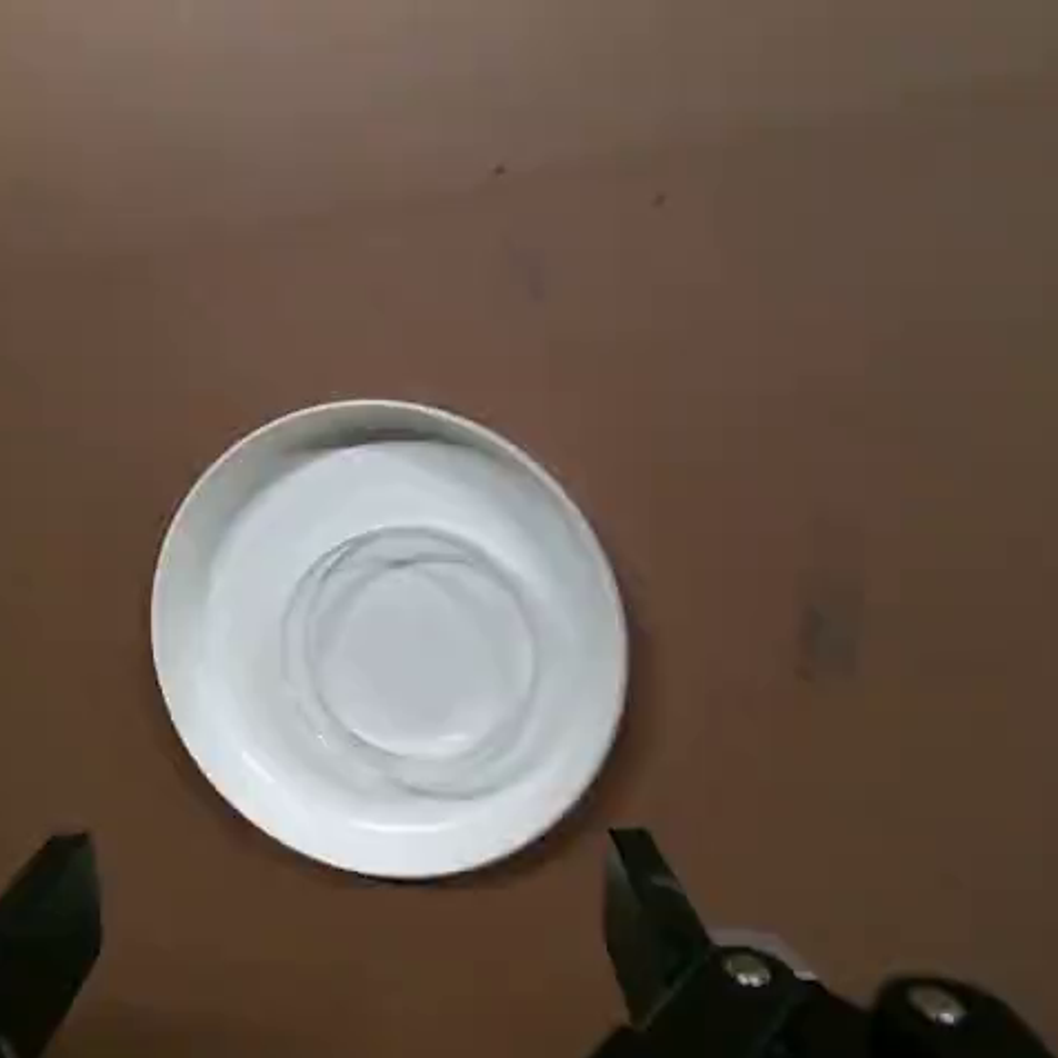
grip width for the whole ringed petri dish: 10 cm
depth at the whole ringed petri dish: 34 cm
